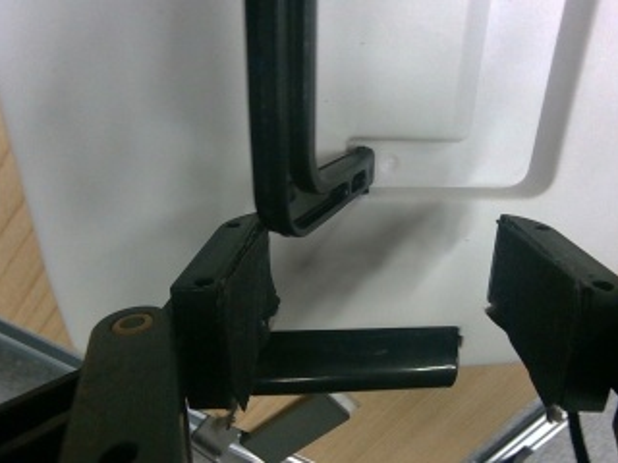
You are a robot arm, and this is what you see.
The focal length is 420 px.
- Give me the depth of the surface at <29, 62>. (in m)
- 0.106 m.
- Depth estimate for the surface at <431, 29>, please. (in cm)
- Somewhere near 10.4 cm.
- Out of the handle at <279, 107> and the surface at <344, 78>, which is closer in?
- Pretty sure it's the handle at <279, 107>.
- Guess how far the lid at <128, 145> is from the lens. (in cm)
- Around 11.4 cm.
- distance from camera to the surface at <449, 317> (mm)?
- The depth is 137 mm.
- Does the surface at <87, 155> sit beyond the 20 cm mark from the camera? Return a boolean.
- False
